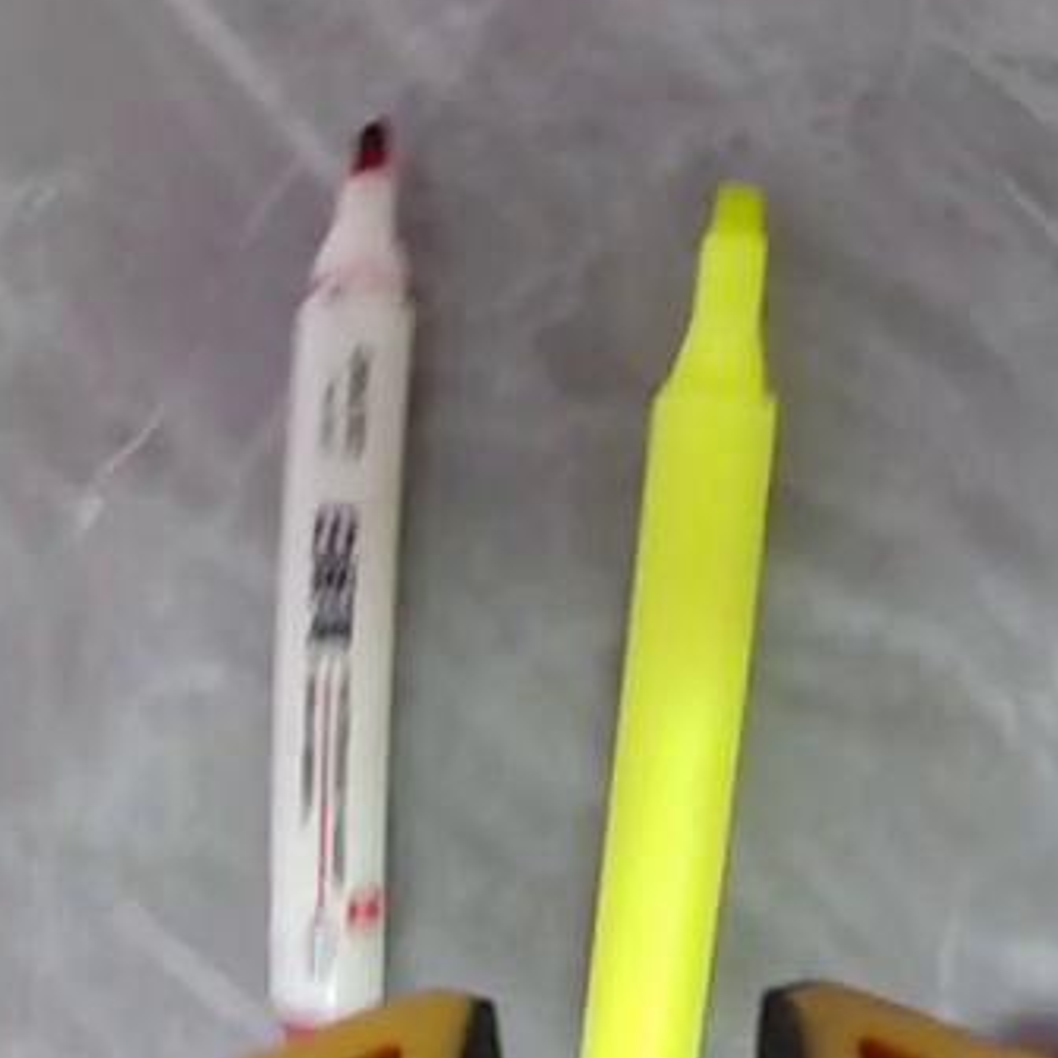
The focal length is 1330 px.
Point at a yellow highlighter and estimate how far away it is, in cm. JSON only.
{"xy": [684, 656], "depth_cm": 16.0}
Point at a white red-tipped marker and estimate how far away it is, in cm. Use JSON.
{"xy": [344, 625], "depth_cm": 17.3}
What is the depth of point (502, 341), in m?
0.179
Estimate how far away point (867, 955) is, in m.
0.163
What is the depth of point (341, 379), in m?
0.174
